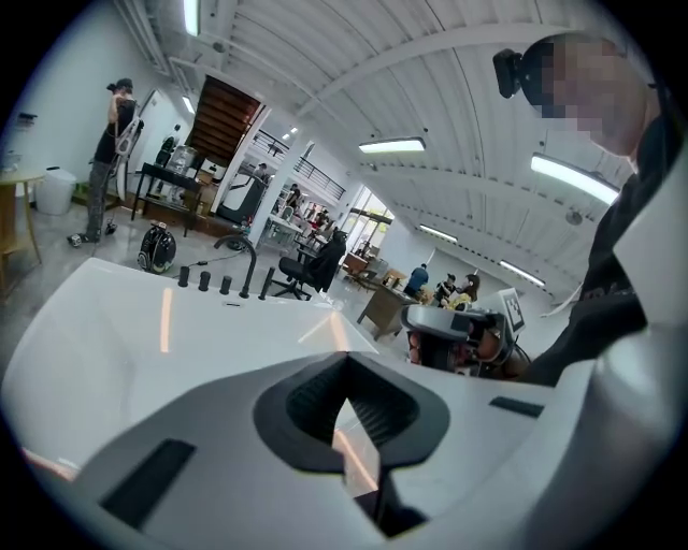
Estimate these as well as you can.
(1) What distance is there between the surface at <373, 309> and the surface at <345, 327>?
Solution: Approx. 4 ft
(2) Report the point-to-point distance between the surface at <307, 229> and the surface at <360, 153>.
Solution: Approx. 8 ft
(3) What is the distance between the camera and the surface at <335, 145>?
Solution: Approx. 9 ft
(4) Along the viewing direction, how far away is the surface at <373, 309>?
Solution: Approx. 8 ft
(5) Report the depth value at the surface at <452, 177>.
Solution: Approx. 7 ft
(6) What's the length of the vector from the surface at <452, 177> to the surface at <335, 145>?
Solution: Approx. 8 ft
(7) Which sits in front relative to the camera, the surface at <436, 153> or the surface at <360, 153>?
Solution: The surface at <436, 153>
